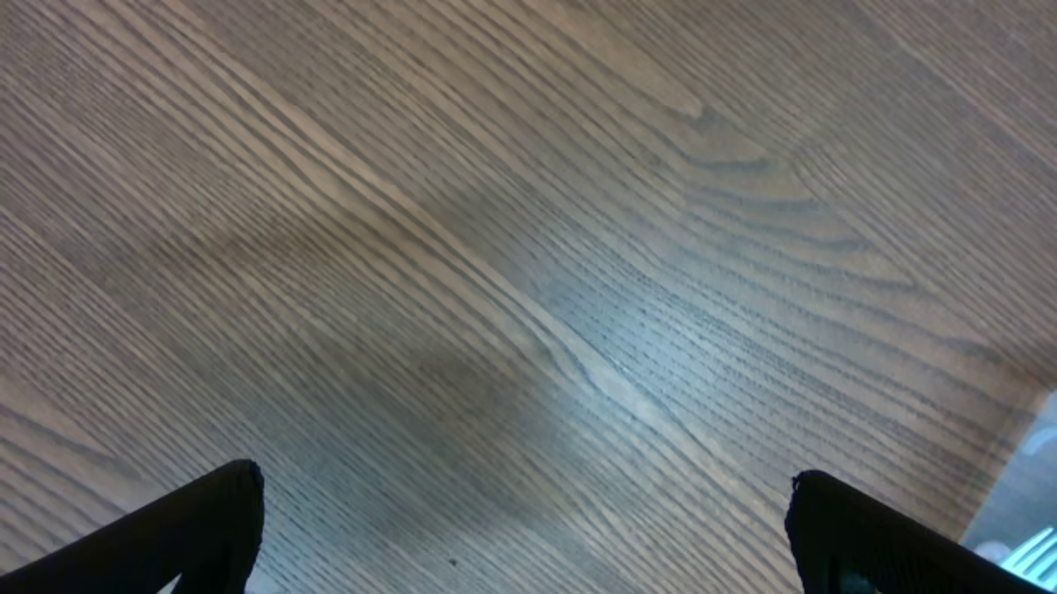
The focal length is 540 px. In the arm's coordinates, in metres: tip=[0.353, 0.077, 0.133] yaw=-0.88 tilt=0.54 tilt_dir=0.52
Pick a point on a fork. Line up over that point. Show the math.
Fork: pixel (1029, 561)
Where the gripper would land: (496, 398)
Gap right in the picture ≈ 0.252 m
Gap up in the picture ≈ -0.078 m
Picture right, in the arm's axes = (cos(yaw), sin(yaw)) = (cos(-0.88), sin(-0.88)) = (0.637, -0.771)
Picture up, in the arm's axes = (-sin(yaw), cos(yaw)) = (0.771, 0.637)
Move = gap right × picture right + gap up × picture up = 0.252 × (0.637, -0.771) + (-0.078) × (0.771, 0.637) = (0.100, -0.244) m
Goal = tip + move = (0.353, 0.077) + (0.100, -0.244) = (0.453, -0.167) m
Length of the move = √(0.100² + (-0.244)²) = 0.264 m
Already lined up (within 0.02 m)? 0.264 ≥ 0.02, so no
